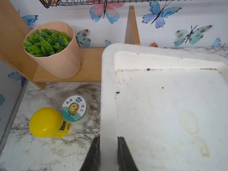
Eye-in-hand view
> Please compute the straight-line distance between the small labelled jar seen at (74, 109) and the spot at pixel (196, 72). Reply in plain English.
Looks like 28.3 centimeters.
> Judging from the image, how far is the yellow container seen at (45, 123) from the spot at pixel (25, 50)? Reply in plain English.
Roughly 17.3 centimeters in a straight line.
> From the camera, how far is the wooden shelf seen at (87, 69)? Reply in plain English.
About 34.9 centimeters.
